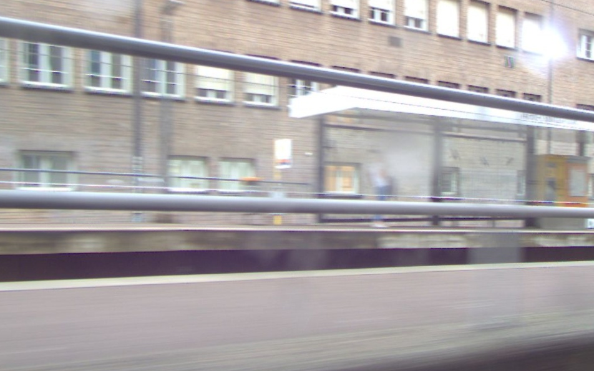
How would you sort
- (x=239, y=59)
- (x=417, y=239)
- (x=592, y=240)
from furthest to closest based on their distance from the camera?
1. (x=592, y=240)
2. (x=417, y=239)
3. (x=239, y=59)

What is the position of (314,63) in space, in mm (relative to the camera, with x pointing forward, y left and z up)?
(2012, -55, 379)

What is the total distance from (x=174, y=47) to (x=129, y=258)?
29.6 ft

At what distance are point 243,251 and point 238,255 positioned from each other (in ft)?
0.45

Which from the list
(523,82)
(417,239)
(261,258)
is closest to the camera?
(261,258)

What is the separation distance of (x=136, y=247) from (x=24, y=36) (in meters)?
8.46

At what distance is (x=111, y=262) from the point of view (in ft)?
33.2

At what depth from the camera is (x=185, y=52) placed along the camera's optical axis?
1814mm

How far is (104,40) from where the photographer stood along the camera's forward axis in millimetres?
1699

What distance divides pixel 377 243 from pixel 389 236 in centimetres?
36

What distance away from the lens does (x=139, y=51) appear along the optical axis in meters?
1.75

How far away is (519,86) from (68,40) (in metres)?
28.1

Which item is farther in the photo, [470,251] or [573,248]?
[573,248]

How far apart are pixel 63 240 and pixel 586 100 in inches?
1090

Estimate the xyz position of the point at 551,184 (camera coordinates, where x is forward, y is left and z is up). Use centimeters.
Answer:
(1781, -731, 0)

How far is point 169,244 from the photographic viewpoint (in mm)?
9871

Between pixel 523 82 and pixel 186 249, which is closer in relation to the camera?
pixel 186 249

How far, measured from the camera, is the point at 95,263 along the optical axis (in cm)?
996

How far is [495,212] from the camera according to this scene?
2518mm

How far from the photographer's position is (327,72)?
2.05 m

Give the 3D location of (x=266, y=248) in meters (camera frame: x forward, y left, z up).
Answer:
(11.64, 0.60, -1.16)

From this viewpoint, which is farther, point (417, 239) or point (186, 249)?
point (417, 239)

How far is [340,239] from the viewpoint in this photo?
38.4ft
